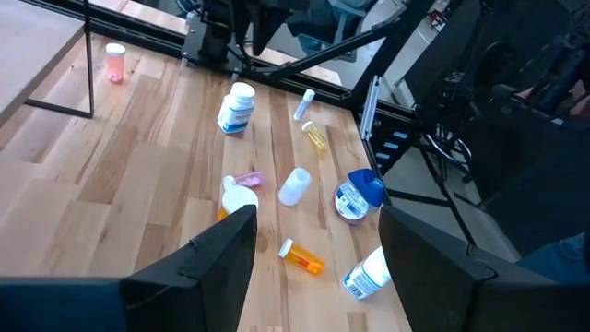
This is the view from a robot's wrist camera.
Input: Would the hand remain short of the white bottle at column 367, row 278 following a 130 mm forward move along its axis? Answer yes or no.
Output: Yes
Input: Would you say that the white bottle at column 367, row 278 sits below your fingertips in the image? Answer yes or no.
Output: Yes
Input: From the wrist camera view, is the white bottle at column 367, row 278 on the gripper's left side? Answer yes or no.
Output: No
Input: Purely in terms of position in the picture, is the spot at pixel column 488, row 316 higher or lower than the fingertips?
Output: Lower
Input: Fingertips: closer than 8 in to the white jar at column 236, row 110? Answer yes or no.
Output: No
